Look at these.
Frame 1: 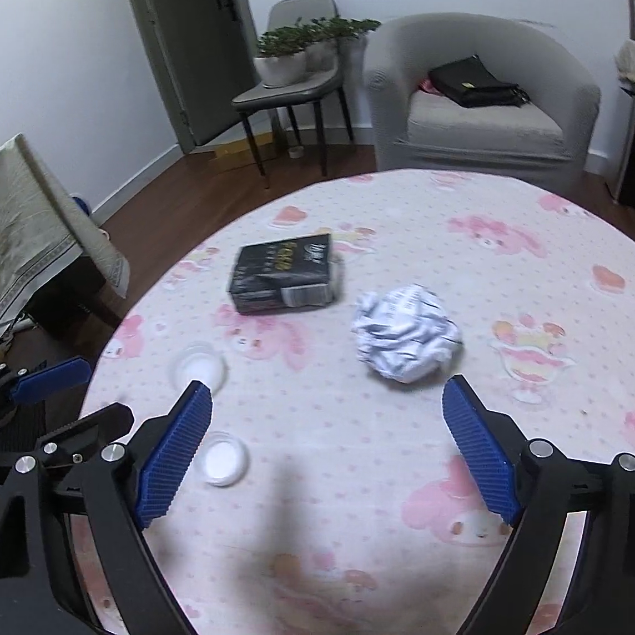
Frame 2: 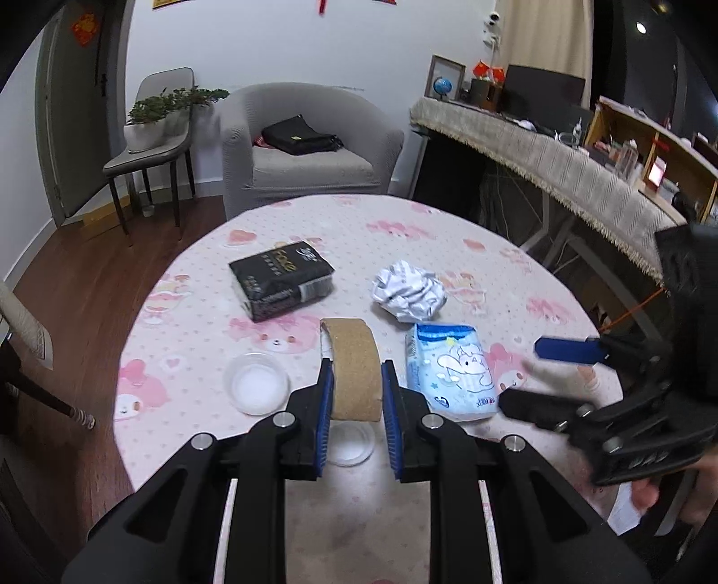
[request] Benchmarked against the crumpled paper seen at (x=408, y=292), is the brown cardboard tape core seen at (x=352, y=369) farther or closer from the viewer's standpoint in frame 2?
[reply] Closer
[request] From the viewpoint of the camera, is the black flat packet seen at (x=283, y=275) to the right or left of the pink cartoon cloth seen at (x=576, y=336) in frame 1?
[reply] Left
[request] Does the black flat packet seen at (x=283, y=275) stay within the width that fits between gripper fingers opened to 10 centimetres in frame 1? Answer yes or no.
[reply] Yes
